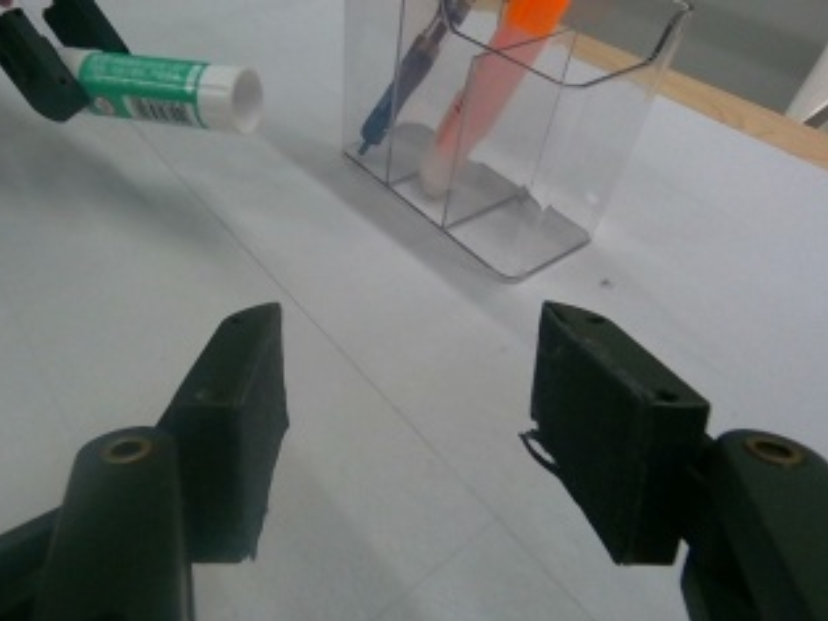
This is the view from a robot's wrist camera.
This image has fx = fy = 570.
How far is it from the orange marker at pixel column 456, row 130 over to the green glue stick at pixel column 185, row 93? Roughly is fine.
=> 11 cm
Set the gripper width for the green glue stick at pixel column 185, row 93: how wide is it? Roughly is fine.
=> 2 cm
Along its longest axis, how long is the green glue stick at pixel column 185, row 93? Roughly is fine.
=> 7 cm
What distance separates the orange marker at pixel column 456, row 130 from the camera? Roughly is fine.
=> 23 cm
